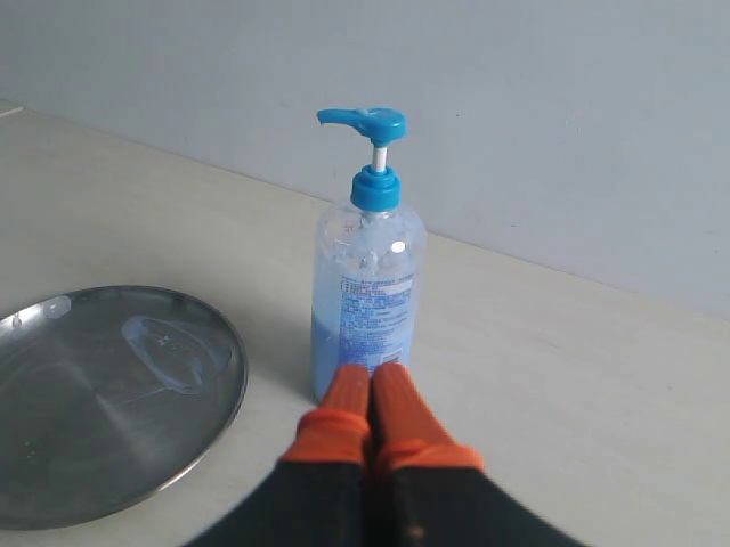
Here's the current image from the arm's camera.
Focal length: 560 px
Operator: How far off is the plate seen at (108, 399) from whoever took this picture? Answer in m. Digits only.
Robot: 0.488
Operator: If I drew a straight line from pixel (292, 235) to the plate seen at (108, 399), how long would it be? Answer in m. Digits only.
Robot: 0.303
Operator: What's the camera depth reading for pixel (59, 350)? Answer in m. Digits only.
Robot: 0.531
Operator: Which is nearest the camera out of pixel (292, 235) and pixel (366, 182)?
Robot: pixel (366, 182)
Operator: How far does the bottle seen at (367, 299) lie from the point of view of this shot? Answer in m. Digits only.
Robot: 0.411
Operator: Between pixel (318, 264) and the bottle seen at (367, 299), what's the distance? Answer in m. Digits only.
Robot: 0.047
Operator: If you stretched a string from pixel (281, 422) straight to pixel (366, 182), how long would it be? Answer in m. Digits only.
Robot: 0.224
Operator: Are the camera and pixel (81, 476) separated by more than 0.69 meters? Reply YES or NO.
Robot: NO
